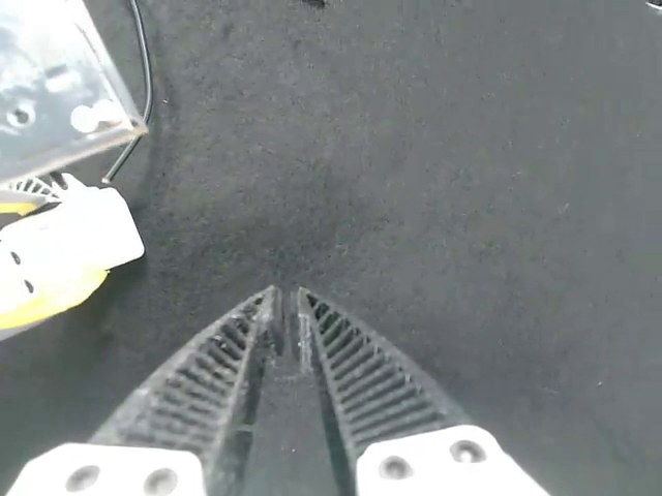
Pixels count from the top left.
1. If I'm looking through this camera, how far away is the spot at pixel (88,166) in m? Round it.
0.22 m, roughly.
2. I'd like the distance from the camera to the spot at pixel (540,450). Measure in m. Round it.
About 0.24 m from the camera.
3. What distance is the spot at pixel (433,420) from the camera at in m? Round it.
Roughly 0.09 m from the viewpoint.
4. I'd like the distance from the camera to the spot at pixel (476,130). Measure in m. Round it.
Close to 0.27 m.
